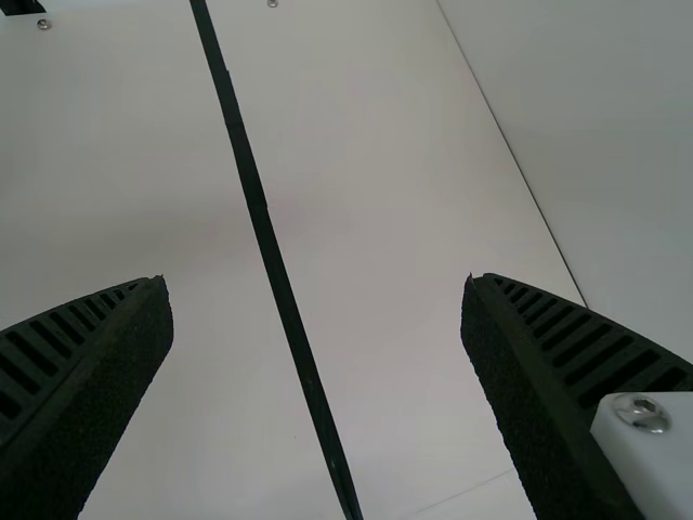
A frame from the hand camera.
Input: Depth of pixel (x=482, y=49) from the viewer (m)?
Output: Approximately 0.524m
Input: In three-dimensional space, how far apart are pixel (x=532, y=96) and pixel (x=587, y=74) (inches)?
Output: Approximately 2.9in
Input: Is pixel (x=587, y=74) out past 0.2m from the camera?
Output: Yes
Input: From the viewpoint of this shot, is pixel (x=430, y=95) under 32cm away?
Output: No
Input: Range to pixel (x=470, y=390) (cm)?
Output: Approximately 41.1cm
